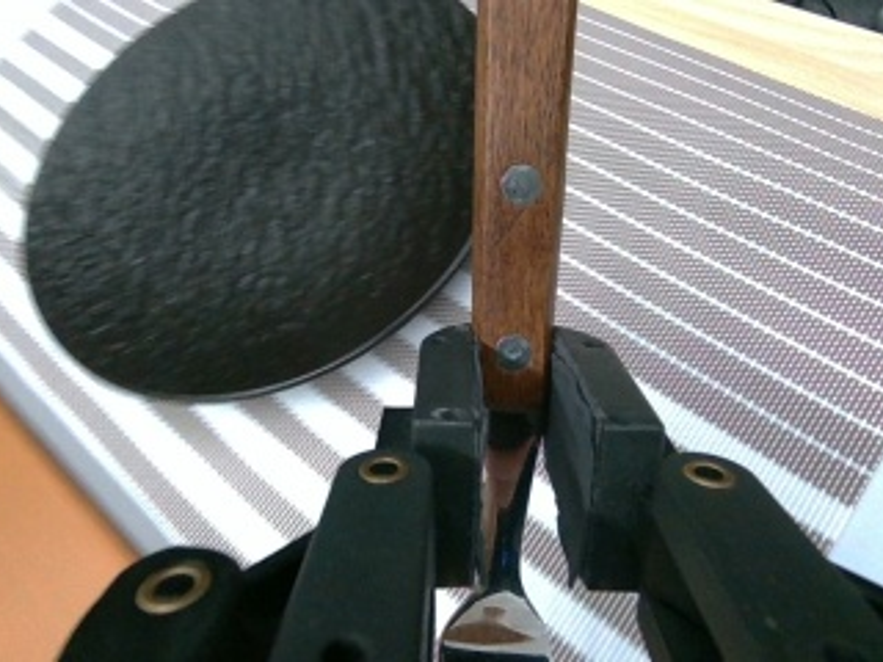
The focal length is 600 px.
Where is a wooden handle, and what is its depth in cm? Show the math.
Position in the image: (511, 288)
Endpoints: (474, 203), (562, 206)
Span in pixels = √((562 - 474)² + (206 - 203)²) = 88 px
Physical span ≈ 1.2 cm
Depth = focal length × physical span / span in pixels = 600 × 1.2 / 88 = 8.2 cm
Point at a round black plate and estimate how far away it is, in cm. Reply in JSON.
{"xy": [246, 224], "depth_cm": 24.6}
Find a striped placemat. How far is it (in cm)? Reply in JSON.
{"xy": [782, 241], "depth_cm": 20.7}
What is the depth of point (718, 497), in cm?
6.3
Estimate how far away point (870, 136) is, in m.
0.225
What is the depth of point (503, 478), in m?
0.091
